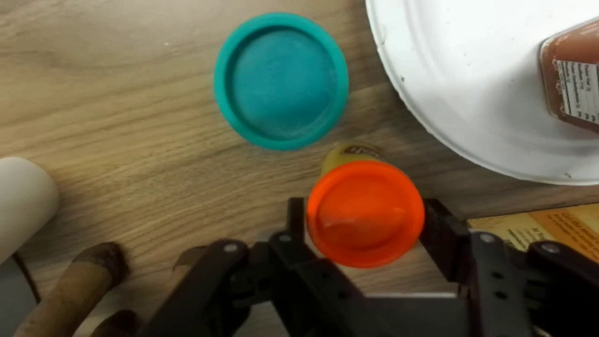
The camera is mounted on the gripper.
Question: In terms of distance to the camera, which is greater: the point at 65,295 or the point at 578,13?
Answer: point at 65,295

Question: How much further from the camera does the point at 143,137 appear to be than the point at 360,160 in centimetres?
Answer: 5.4

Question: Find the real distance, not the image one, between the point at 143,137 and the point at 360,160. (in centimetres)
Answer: 12.8

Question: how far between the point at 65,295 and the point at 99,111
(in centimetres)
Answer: 10.4

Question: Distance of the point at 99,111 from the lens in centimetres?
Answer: 19.3

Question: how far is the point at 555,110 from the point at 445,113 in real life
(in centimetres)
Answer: 5.5

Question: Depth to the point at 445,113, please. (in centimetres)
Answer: 16.6

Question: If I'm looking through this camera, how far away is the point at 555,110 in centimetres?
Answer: 16.8

